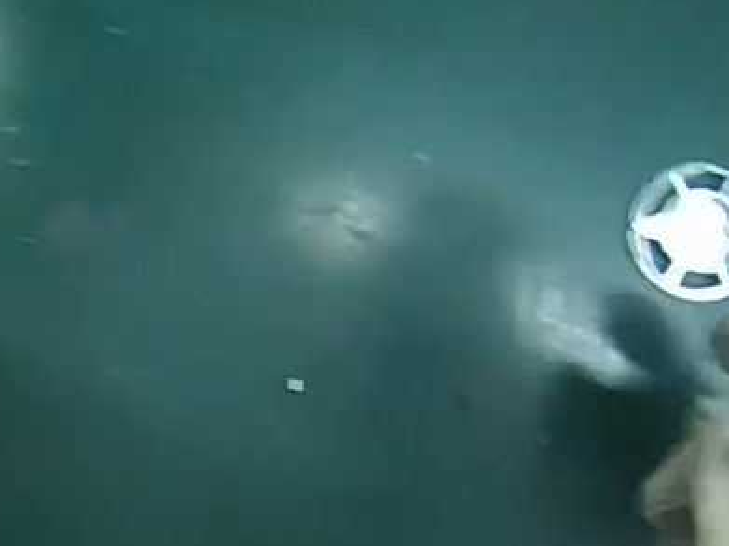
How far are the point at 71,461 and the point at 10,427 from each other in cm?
2.4

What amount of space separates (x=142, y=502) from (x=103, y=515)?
0.047 feet

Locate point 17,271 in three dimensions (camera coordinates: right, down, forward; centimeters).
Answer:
(-12.4, 0.0, 39.5)

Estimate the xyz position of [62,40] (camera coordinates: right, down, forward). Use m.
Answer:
(-0.104, -0.080, 0.386)

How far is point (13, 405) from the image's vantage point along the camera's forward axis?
1.284ft

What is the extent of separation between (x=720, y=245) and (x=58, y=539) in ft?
0.803

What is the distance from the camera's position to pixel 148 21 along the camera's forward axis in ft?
1.280

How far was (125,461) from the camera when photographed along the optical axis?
396 mm

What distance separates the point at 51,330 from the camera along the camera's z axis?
39.8 centimetres

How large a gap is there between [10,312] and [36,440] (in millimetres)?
47

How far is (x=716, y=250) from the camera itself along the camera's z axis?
331 millimetres

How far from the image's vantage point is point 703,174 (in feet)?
1.088

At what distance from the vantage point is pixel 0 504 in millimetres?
384

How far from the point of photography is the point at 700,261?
1.086 ft

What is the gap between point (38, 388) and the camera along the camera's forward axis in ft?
1.291

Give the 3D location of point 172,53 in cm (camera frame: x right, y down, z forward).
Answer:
(-6.7, -7.7, 39.3)
